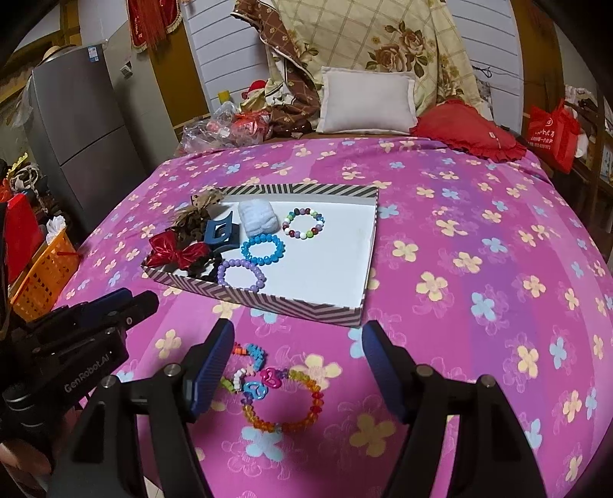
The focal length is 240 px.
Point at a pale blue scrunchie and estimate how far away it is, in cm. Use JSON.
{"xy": [258, 218], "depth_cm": 34.1}
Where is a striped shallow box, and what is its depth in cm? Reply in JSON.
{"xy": [268, 303], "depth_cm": 24.0}
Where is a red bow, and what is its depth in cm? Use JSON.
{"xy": [172, 250], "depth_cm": 33.5}
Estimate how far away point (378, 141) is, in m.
0.570
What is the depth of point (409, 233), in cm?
30.7
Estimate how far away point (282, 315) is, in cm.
25.4
